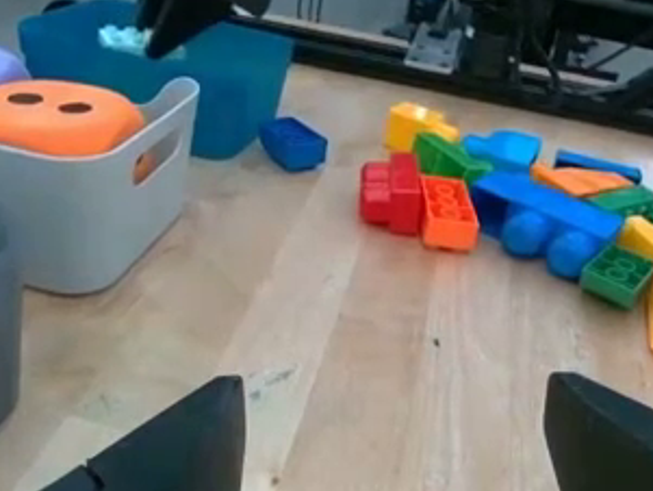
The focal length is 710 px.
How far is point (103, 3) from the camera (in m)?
0.593
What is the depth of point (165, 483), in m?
0.070
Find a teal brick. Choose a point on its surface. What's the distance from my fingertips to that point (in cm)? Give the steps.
Where the fingertips would meet: at (392, 398), depth ≈ 11.0 cm
Teal brick: at (617, 274), depth ≈ 42.1 cm
Forward = object depth − fingertip depth = 42.1 − 11.0 = 31.1 cm
Right of the fingertips ≈ 16.4 cm
Down from the fingertips ≈ -2.0 cm
Total distance = √(forward² + right² + down²) = √(31.1² + 16.4² + (-2.0)²) = 35.2 cm
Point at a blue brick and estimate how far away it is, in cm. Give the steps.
Pixel: (293, 146)
Opposite edges: (263, 144), (326, 144)
Span in pixels = 326 − 263 = 63 px
Real span ≈ 4.9 cm
Distance from the camera = focal length × real span ÷ span in pixels = 710 × 4.9 ÷ 63 = 55.2 cm
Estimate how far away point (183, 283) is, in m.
0.393
